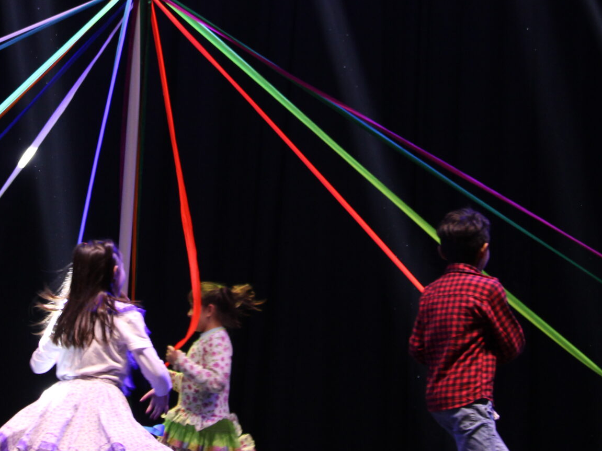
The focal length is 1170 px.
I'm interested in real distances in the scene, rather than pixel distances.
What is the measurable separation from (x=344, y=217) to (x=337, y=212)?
50 mm

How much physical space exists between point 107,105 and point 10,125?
0.58m

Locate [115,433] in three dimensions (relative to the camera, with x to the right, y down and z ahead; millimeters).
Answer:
(-629, 708, 3955)

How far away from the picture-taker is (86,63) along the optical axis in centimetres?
704

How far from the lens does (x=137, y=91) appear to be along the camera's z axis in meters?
5.09

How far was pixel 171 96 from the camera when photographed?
6996 millimetres

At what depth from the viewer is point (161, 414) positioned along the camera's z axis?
14.9 ft

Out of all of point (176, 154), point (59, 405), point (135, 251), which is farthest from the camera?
point (135, 251)

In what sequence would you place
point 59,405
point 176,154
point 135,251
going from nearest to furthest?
point 59,405
point 176,154
point 135,251

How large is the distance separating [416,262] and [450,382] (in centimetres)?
260

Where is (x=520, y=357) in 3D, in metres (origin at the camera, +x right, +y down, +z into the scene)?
(1.29, 0.78, 7.14)

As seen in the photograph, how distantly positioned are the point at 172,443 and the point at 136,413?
84cm

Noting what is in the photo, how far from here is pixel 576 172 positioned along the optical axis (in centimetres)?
733

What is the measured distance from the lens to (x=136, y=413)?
667 cm

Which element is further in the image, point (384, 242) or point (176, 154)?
point (384, 242)

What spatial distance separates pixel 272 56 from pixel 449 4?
1167 millimetres

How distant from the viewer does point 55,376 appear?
6.84 m

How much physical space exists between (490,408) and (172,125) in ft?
8.71

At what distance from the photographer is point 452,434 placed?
4.54 meters

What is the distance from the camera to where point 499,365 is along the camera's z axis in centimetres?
636

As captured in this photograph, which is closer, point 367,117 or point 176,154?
point 176,154

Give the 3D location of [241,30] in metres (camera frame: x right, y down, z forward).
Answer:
(-0.37, -1.21, 7.18)

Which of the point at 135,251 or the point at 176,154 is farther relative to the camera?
the point at 135,251
